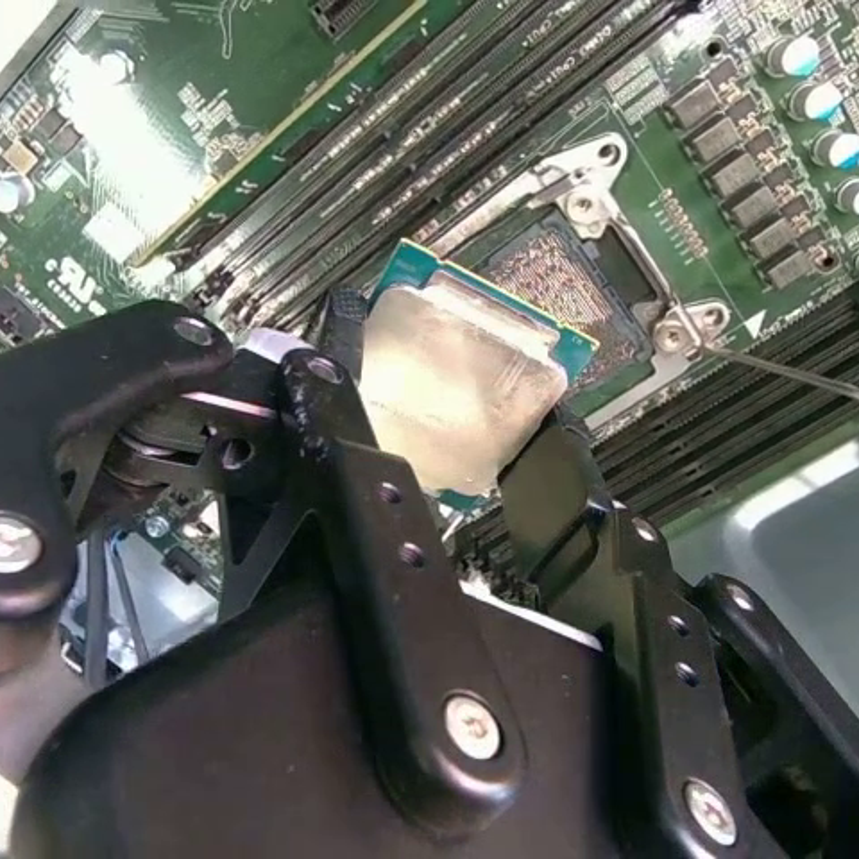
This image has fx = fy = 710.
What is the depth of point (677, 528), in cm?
23.4
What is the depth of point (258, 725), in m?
0.06
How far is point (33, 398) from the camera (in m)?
0.08
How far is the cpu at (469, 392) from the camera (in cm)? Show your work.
Physical size ≈ 4.0 cm
Endpoints: (364, 335), (535, 428)
Apparent size = sqrt((535 - 364)^2 + (428 - 335)^2) = 195 px
Distance from the camera = focal length * physical size / apparent size = 710 * 4.0 / 195 = 14.6 cm
